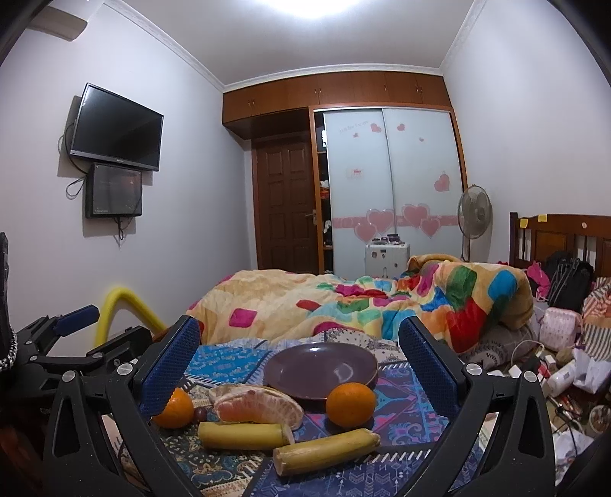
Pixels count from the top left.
which is nearer, the spot at (425, 76) or the spot at (337, 413)
Answer:
the spot at (337, 413)
What's the z-distance of the spot at (338, 208) from the camera?
Answer:
around 2.20 meters
Quick sanity check: the spot at (189, 163) more than 0.81 meters out from the camera?
Answer:
yes
